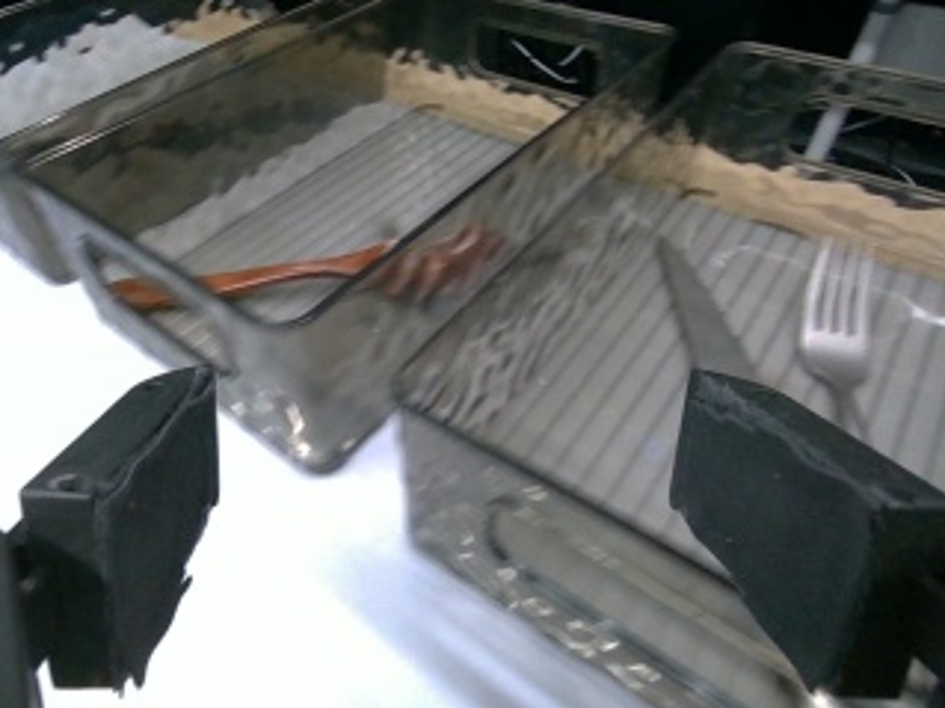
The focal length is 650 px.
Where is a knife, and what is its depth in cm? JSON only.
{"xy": [715, 348], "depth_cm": 26.0}
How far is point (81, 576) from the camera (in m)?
0.064
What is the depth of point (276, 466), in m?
0.237
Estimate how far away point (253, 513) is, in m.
0.224
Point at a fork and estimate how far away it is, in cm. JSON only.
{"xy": [836, 288], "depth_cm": 28.0}
